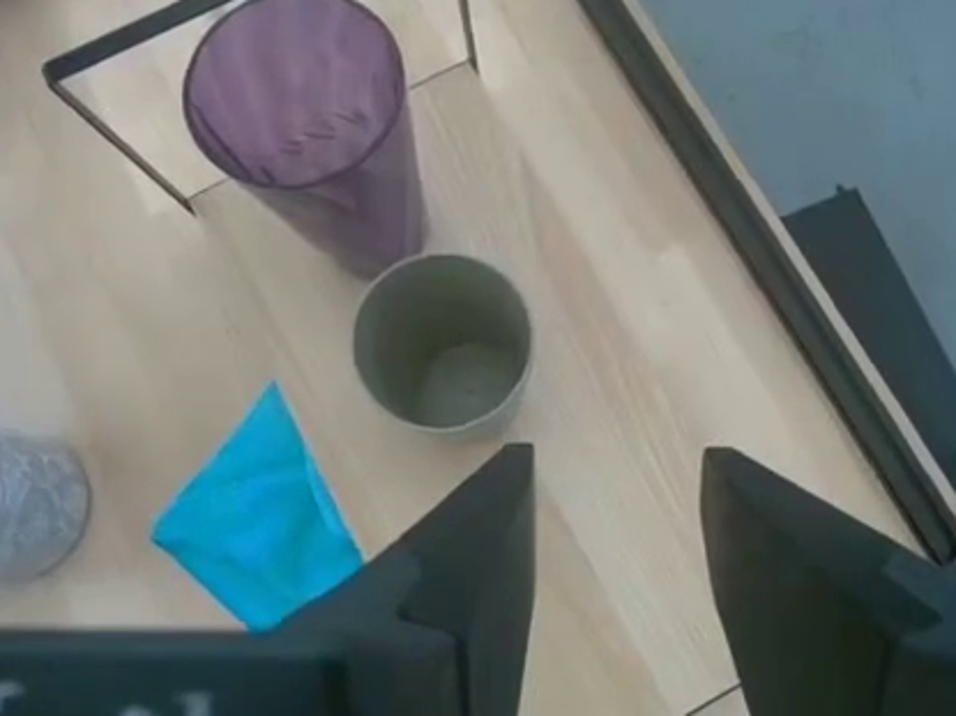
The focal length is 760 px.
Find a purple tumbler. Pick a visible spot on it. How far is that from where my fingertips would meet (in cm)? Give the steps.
Where the fingertips would meet: at (608, 497), depth ~ 10.9 cm
Purple tumbler: at (296, 74), depth ~ 34.1 cm
Ahead = object depth - fingertip depth = 34.1 - 10.9 = 23.2 cm
Right of the fingertips ~ -11.9 cm
Down from the fingertips ~ -15.2 cm
Straight-line distance = sqrt(ahead**2 + right**2 + down**2) = sqrt(23.2**2 + (-11.9)**2 + (-15.2)**2) = 30.2 cm
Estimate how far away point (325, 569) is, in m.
0.442
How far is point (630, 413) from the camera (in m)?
0.429
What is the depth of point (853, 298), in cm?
83.8
